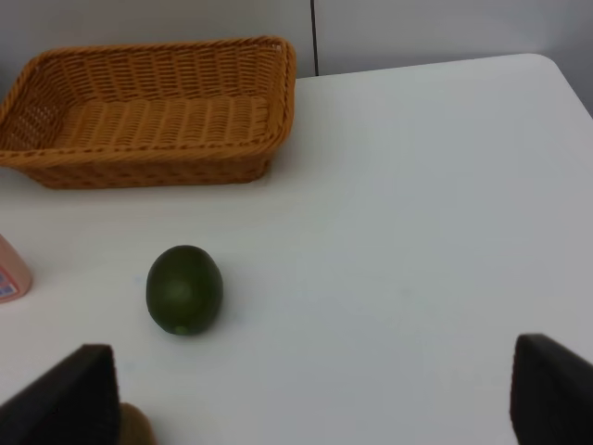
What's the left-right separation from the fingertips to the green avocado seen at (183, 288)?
Left: 0.085 metres
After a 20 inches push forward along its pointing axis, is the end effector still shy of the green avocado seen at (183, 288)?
No
